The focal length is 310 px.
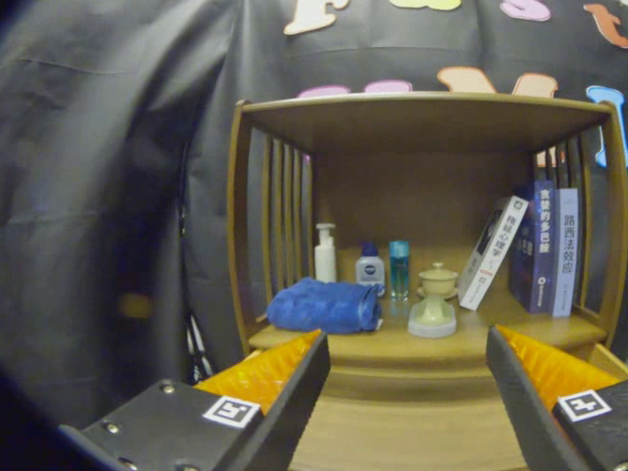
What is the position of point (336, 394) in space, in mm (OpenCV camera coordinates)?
(15, 295, 440)

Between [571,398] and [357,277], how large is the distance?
595mm

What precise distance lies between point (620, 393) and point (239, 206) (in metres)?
0.428

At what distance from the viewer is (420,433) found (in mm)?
312

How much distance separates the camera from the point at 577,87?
1.728 feet

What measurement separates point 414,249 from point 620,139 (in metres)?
0.507

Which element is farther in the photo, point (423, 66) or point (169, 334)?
point (169, 334)

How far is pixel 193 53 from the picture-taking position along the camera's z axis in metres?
0.709

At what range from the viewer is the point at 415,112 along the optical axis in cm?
38.5

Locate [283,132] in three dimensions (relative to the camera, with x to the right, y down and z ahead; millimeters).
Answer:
(-62, -202, 514)

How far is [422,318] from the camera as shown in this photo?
1.362 feet

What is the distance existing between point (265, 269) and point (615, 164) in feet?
1.865

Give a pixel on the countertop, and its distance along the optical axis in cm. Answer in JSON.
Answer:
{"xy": [459, 340], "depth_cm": 37.8}

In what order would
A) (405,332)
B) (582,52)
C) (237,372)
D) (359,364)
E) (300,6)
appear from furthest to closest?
(300,6)
(582,52)
(405,332)
(359,364)
(237,372)

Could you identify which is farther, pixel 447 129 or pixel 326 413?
pixel 447 129

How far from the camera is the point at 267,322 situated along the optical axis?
48.6 centimetres

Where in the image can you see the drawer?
(403, 454)

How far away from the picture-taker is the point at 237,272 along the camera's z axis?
0.410m

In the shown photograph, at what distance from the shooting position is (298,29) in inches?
29.71
